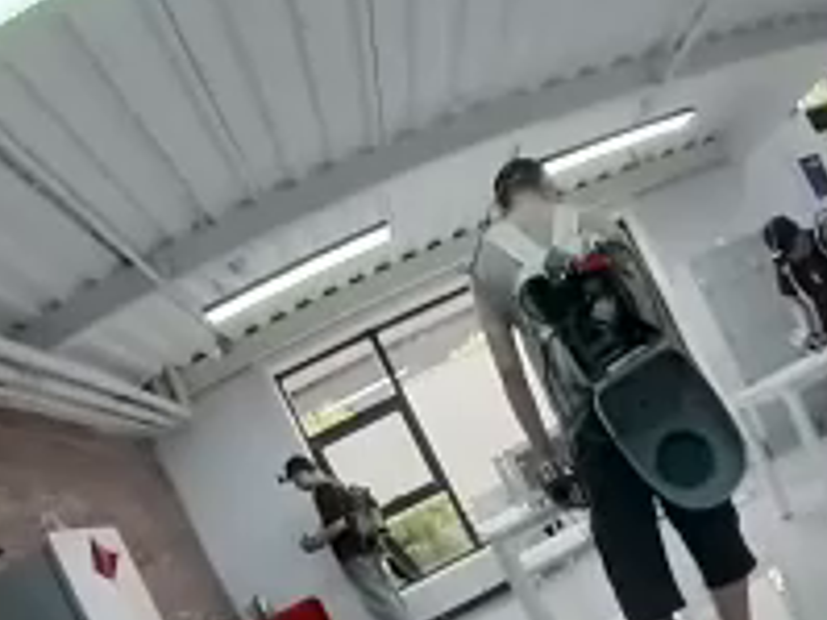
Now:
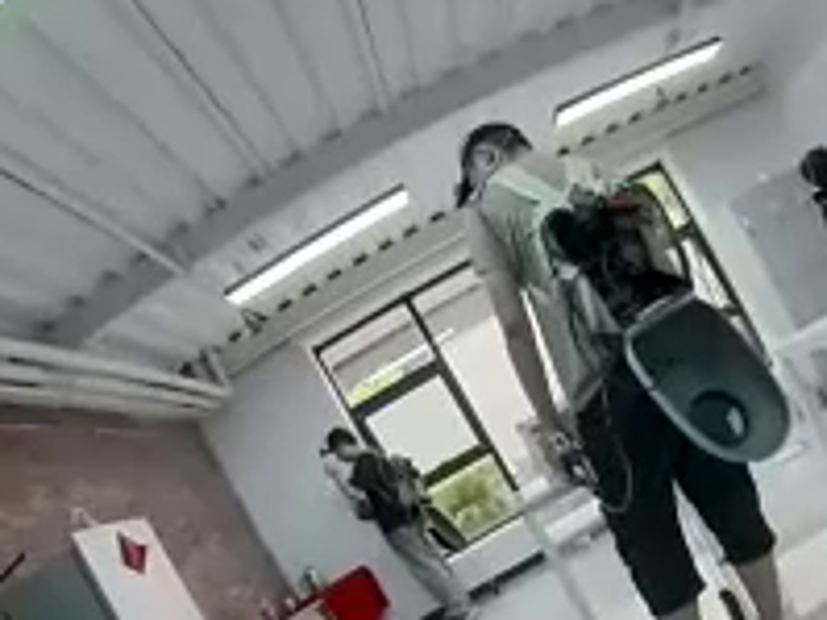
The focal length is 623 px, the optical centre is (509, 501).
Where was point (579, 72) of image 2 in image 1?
[560, 130]
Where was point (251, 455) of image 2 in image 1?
[205, 478]
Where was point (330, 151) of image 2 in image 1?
[321, 182]
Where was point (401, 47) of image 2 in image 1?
[402, 89]
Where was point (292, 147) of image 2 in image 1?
[286, 174]
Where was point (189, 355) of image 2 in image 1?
[152, 372]
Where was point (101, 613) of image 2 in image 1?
[72, 617]
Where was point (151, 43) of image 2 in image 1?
[174, 55]
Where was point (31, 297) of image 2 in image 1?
[9, 295]
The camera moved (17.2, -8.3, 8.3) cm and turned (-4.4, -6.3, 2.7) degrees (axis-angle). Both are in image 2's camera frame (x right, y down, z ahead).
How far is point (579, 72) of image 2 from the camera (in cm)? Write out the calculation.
In image 1: (560, 130)
Lens distortion: too large to triangulate
Depth by eye ≈ 332.4 cm
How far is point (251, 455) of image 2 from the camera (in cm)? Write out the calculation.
In image 1: (205, 478)
Lens distortion: too large to triangulate
Depth by eye ≈ 409.9 cm
